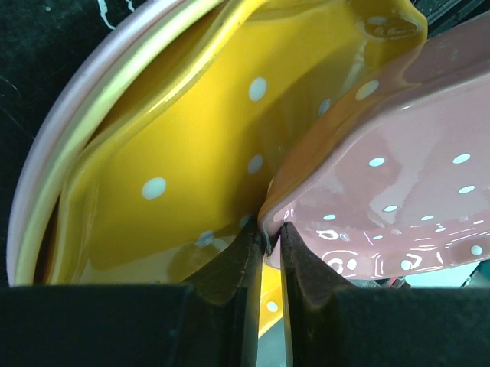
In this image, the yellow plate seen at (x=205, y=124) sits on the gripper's left.
